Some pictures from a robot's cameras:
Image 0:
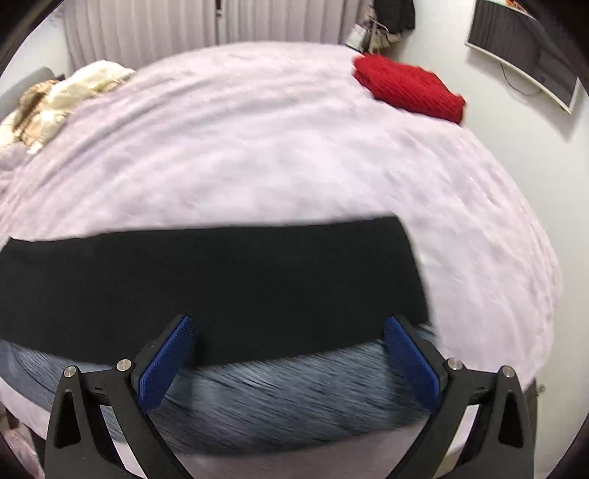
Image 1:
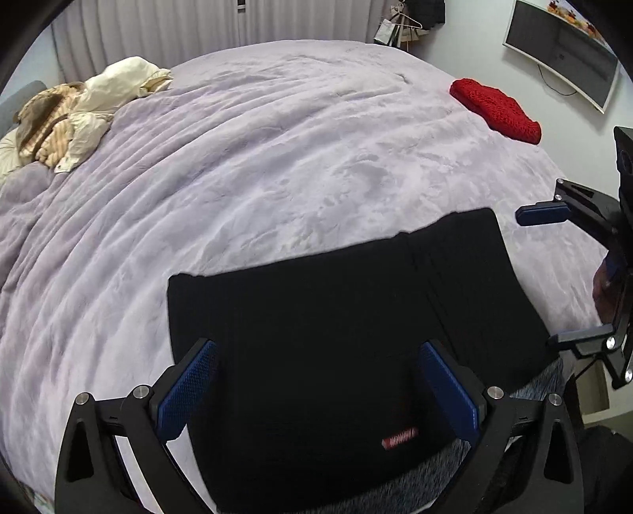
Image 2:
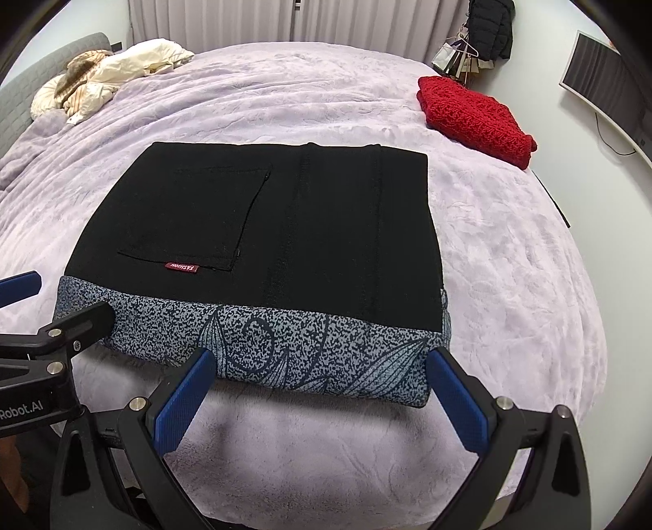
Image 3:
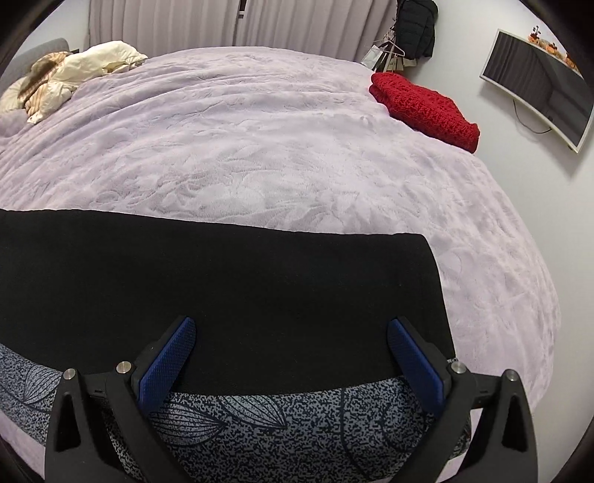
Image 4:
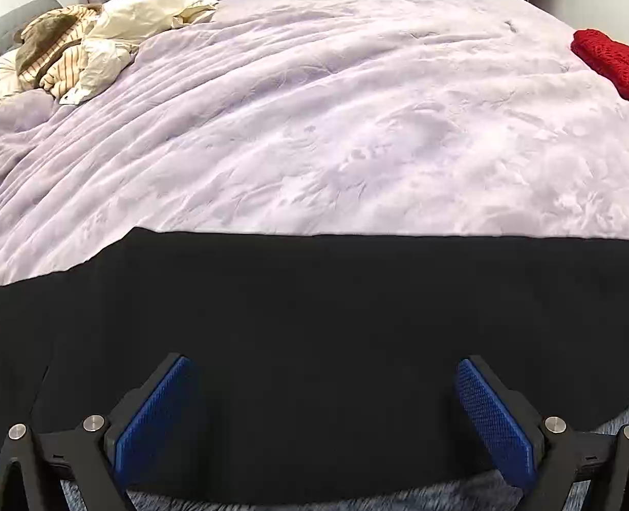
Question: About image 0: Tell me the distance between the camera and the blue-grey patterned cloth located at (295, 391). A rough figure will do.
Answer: Its depth is about 109 mm.

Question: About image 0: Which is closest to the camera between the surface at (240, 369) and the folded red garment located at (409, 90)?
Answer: The surface at (240, 369) is the nearer one.

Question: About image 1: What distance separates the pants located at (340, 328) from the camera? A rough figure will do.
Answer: I'd say 144 mm.

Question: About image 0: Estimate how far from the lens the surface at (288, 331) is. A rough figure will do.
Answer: Maybe 125 mm.

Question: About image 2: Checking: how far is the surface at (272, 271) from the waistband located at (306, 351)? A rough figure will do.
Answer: It's about 48 mm.

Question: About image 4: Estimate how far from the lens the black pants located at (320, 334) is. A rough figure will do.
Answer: Roughly 131 mm.

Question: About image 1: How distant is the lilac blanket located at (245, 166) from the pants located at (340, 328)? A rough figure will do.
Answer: About 254 mm.

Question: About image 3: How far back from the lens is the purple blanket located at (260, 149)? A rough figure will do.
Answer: It's 207 mm away.

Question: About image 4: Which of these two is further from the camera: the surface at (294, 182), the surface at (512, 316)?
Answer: I'd go with the surface at (294, 182).

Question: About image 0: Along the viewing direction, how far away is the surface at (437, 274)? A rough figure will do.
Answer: About 148 mm.

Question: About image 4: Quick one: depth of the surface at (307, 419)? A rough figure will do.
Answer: That's 109 mm.

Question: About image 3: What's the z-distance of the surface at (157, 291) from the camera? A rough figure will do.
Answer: It's roughly 112 mm from the lens.

